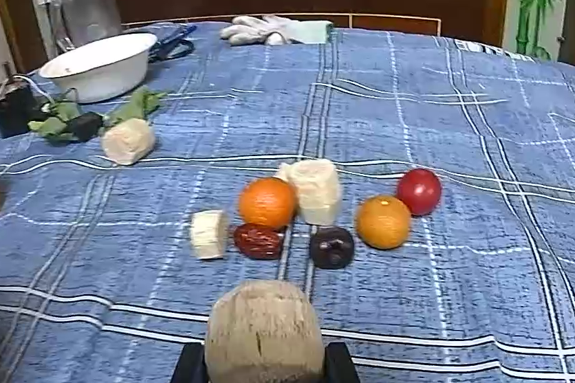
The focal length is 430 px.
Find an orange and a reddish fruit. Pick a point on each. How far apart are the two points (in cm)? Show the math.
Orange: pixel (383, 222), depth ≈ 21.5 cm
Reddish fruit: pixel (421, 188), depth ≈ 23.3 cm
Difference across the image ≈ 3.7 cm
Depth difference = 23.3 - 21.5 = 1.8 cm
Distance = √(difference across the image² + depth difference²) = √(3.7² + 1.8²) = 4.1 cm
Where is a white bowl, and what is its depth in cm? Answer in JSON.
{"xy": [100, 70], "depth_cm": 38.5}
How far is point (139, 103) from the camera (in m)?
0.381
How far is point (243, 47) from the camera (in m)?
0.483
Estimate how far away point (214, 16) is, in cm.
83.2
